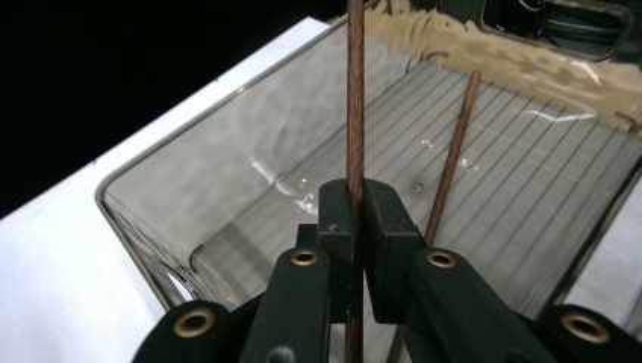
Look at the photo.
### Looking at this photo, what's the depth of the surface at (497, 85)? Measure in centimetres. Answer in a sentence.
The depth is 24 cm.

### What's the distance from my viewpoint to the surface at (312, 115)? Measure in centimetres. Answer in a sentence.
I'd say 21 cm.

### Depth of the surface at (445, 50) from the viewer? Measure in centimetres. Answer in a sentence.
Its depth is about 27 cm.

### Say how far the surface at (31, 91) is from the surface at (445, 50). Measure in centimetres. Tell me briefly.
Estimated: 35 cm.

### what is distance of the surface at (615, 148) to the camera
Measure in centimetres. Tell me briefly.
Estimated at 19 cm.

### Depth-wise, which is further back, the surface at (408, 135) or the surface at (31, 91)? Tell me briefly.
The surface at (31, 91), by depth.

